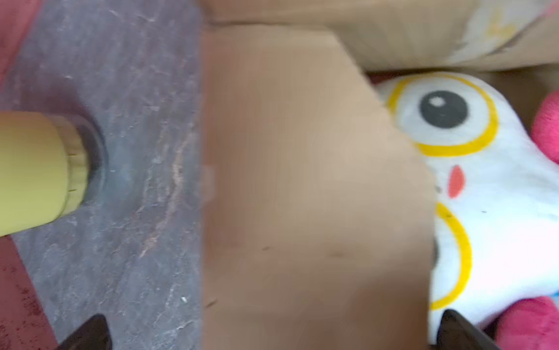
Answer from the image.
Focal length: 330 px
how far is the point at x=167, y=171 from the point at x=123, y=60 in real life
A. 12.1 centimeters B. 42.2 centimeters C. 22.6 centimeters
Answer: A. 12.1 centimeters
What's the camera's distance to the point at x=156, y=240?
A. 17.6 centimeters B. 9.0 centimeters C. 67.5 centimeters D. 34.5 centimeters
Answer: D. 34.5 centimeters
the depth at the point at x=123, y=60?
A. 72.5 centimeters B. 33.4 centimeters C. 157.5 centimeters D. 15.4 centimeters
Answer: B. 33.4 centimeters
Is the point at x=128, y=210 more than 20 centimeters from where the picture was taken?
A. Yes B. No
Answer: A. Yes
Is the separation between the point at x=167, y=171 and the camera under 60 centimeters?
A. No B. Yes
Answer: B. Yes
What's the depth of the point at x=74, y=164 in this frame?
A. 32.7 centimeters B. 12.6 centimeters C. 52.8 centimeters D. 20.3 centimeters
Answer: A. 32.7 centimeters
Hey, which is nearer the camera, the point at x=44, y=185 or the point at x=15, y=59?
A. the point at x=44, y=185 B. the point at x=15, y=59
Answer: A. the point at x=44, y=185
